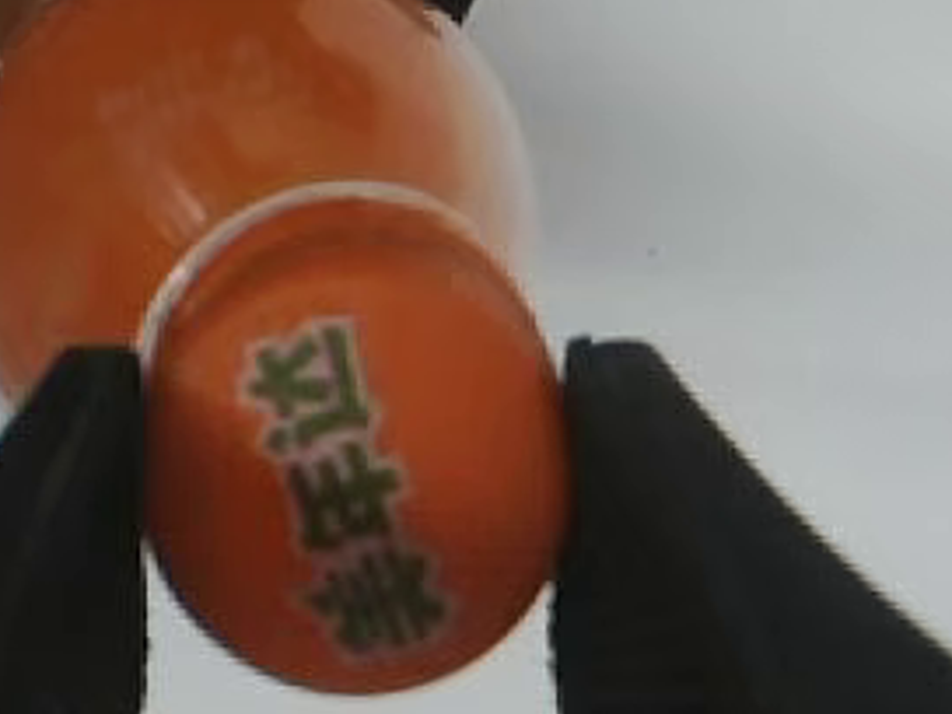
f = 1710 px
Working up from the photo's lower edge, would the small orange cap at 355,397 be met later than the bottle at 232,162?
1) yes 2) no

2) no

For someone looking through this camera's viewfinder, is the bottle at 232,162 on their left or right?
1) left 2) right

1) left

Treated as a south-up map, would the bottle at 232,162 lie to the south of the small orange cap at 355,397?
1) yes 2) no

1) yes

